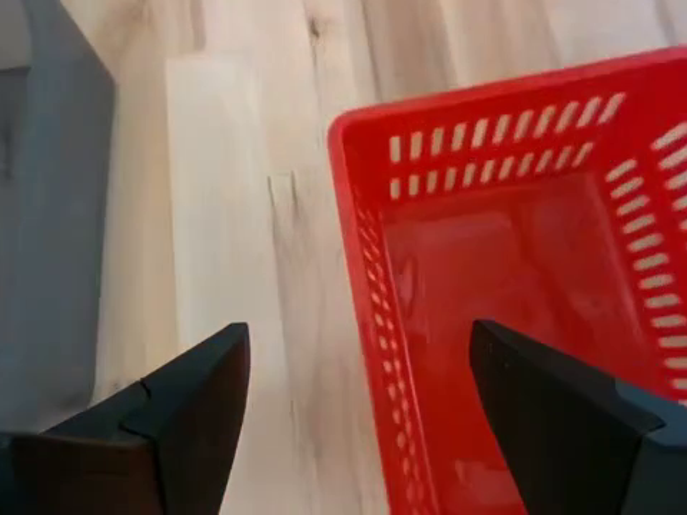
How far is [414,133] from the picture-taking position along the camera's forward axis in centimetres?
15.2

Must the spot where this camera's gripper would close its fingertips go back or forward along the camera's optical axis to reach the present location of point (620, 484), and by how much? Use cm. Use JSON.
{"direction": "back", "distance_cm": 4.7}

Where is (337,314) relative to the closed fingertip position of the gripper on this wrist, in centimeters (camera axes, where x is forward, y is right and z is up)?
(7.9, -0.7, -0.3)

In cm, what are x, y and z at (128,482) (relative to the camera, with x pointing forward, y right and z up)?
(5.1, -2.5, -2.6)

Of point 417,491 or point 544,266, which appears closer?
point 417,491

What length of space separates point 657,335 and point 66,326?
8.71 inches

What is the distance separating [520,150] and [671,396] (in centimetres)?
10.6

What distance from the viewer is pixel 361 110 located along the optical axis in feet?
0.47

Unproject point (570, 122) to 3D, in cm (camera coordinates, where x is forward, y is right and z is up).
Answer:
(16.0, 7.6, 4.6)

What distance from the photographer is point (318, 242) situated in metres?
0.20

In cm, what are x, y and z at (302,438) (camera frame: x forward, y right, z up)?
(17.9, -1.6, -7.1)

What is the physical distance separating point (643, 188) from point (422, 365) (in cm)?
10.3

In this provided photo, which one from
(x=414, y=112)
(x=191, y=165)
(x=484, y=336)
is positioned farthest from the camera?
(x=191, y=165)

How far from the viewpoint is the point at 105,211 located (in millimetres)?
201

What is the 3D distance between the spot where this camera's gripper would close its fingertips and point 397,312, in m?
0.08

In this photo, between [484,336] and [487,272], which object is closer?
[484,336]

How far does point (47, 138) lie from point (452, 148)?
14.8cm

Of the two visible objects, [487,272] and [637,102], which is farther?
[487,272]

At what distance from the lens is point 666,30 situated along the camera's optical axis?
20.7 cm

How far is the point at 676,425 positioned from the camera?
6.2cm

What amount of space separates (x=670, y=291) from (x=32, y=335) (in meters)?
0.25

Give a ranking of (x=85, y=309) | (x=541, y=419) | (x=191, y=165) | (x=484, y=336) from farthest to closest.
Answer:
(x=191, y=165) → (x=85, y=309) → (x=484, y=336) → (x=541, y=419)

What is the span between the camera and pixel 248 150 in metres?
0.21

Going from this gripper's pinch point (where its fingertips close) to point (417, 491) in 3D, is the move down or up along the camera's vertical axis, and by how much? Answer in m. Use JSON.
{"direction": "down", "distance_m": 0.058}

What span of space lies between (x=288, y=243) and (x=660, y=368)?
0.15 m

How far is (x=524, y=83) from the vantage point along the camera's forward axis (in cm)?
14.2

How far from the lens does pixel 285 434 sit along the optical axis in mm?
180
